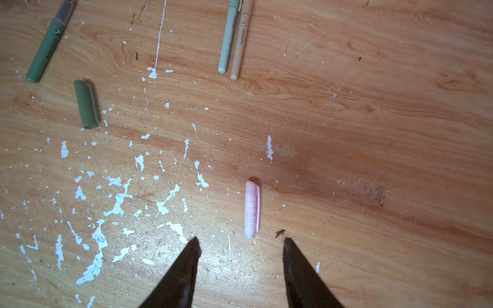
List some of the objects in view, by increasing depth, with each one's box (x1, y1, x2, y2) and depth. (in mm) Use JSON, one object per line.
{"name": "pink pen cap", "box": [244, 181, 260, 239], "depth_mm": 198}
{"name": "green pen cap", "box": [74, 80, 100, 129], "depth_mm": 211}
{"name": "light green pen", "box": [218, 0, 241, 74], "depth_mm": 217}
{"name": "beige pen", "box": [230, 0, 253, 80], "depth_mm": 221}
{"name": "green marker", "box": [26, 0, 74, 83], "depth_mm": 223}

